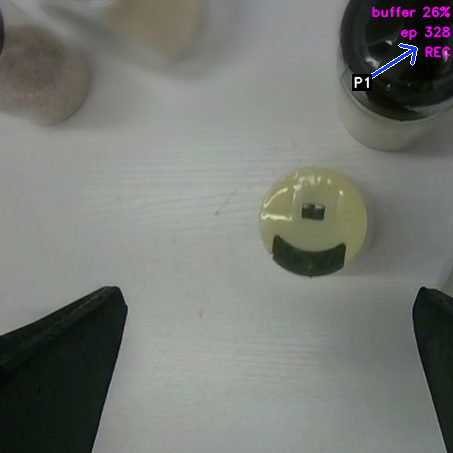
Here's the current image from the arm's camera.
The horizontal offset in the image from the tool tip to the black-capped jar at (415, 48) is 2 inches to the right.
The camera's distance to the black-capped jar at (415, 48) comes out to 8 inches.
